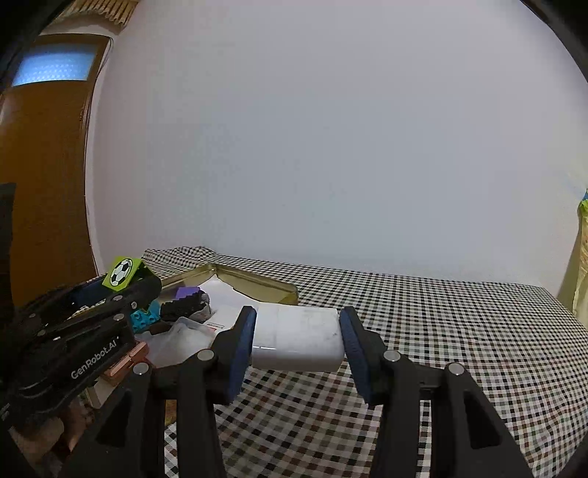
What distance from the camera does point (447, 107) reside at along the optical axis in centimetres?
32.5

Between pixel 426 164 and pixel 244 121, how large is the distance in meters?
0.447

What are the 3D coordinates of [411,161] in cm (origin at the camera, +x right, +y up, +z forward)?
(23.2, 18.6, 39.9)

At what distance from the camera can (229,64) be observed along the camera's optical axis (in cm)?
46.2

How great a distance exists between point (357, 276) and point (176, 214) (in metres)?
0.588

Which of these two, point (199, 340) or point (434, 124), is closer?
point (199, 340)

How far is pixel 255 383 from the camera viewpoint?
19.7 cm

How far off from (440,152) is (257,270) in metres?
0.478

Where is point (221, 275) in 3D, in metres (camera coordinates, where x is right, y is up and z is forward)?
(-0.143, -0.044, 0.401)

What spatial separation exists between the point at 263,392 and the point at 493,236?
0.520 meters

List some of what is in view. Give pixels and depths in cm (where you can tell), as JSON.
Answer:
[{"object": "tray", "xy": [257, 282], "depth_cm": 34.9}, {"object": "wooden door", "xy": [40, 183]}, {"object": "checkered tablecloth", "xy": [459, 331], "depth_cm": 24.8}, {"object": "white rounded block", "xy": [298, 338], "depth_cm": 10.5}]

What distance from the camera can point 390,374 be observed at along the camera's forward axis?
6.7cm

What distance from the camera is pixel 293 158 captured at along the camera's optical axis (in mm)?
494

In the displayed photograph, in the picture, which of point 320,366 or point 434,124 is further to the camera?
point 434,124

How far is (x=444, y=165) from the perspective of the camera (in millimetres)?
371

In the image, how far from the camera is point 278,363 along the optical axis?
10.1 cm

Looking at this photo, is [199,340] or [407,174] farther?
[407,174]

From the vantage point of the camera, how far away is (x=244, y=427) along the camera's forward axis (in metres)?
0.144
